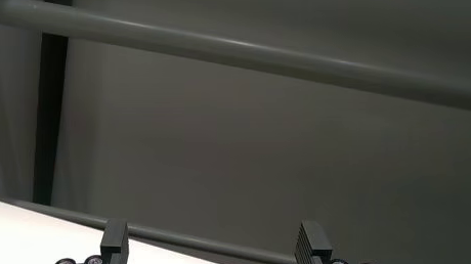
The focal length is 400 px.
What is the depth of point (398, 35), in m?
0.792
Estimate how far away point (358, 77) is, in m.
0.620
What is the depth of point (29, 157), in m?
0.963
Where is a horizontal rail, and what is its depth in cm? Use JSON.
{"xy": [467, 94], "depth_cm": 61.2}
